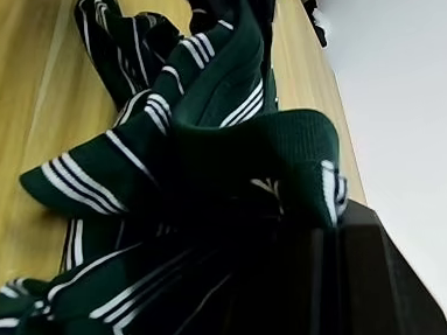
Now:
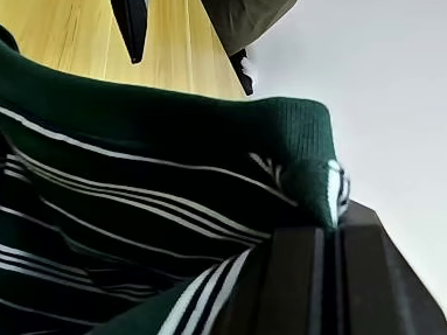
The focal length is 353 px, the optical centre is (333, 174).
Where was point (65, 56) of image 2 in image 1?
hidden
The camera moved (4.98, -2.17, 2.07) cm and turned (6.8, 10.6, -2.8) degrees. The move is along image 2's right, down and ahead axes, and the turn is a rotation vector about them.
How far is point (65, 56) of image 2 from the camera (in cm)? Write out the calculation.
Same point in image 1: hidden, so can't triangulate
Estimated depth ~ 31.2 cm
